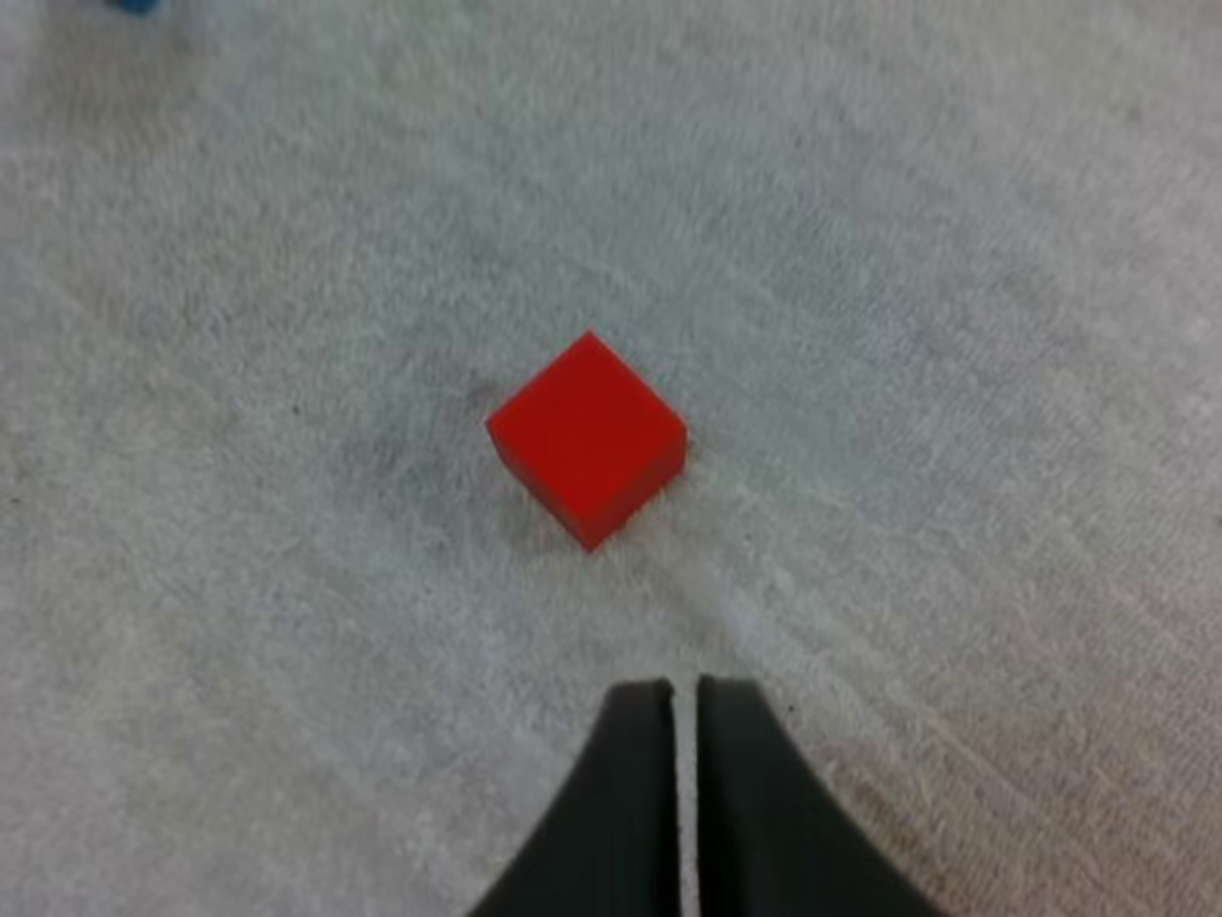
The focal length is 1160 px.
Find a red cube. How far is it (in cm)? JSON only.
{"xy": [587, 436], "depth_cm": 28.2}
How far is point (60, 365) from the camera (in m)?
0.332
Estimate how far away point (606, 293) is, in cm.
33.7
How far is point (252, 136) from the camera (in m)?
0.355
